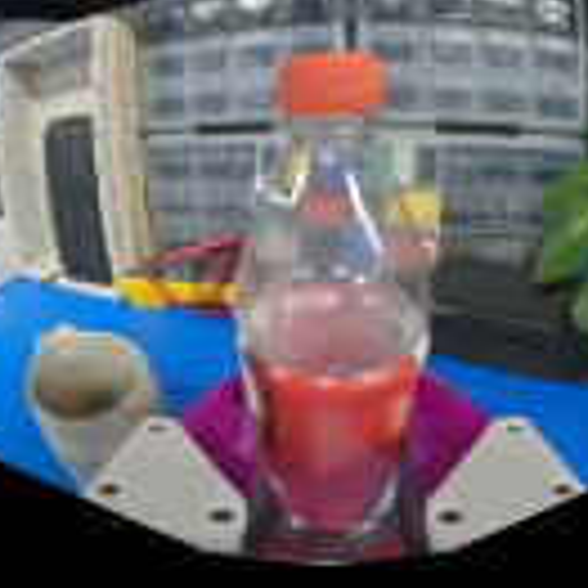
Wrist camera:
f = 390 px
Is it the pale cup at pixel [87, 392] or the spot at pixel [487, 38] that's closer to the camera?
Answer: The pale cup at pixel [87, 392]
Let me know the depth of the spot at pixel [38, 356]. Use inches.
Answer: Around 7.2 inches
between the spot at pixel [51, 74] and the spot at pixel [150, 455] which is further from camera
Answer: The spot at pixel [51, 74]
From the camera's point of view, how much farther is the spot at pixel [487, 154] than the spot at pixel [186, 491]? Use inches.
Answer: Around 11.9 inches
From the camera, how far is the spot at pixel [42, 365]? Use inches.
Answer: Around 7.2 inches
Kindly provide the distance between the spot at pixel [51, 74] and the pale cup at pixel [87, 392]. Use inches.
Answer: Around 20.1 inches
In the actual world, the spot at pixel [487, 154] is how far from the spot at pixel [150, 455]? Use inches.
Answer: Around 16.9 inches
